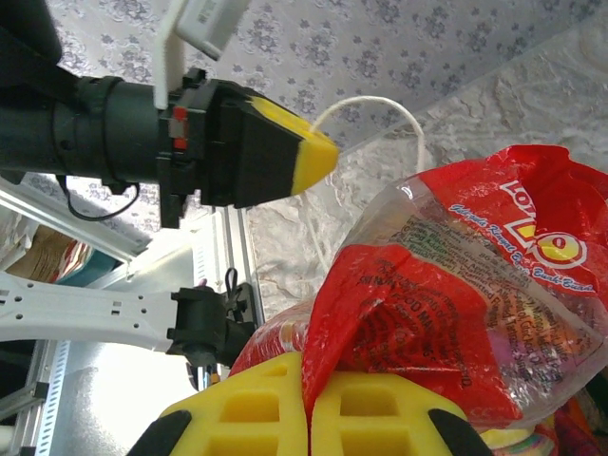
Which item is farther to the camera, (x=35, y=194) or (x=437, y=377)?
(x=35, y=194)

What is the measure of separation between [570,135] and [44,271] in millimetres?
1016

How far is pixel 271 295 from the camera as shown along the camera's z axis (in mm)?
582

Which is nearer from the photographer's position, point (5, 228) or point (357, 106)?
point (357, 106)

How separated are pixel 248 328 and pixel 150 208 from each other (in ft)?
1.130

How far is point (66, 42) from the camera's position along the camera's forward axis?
1.568 ft

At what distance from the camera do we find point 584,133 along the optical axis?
46.8cm

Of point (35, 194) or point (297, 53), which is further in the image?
point (35, 194)

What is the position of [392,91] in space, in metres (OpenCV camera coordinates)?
(0.152, -0.237, 0.641)

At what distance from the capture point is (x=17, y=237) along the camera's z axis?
2.497ft

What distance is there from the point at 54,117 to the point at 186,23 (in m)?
0.084

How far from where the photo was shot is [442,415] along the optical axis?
0.061 m

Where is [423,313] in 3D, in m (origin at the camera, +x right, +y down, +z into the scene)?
(0.025, 0.018, 0.077)

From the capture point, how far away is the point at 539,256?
0.318 feet

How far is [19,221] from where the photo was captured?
76.6 centimetres

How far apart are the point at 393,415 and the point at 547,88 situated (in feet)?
2.002

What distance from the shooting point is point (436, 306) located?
0.257 ft
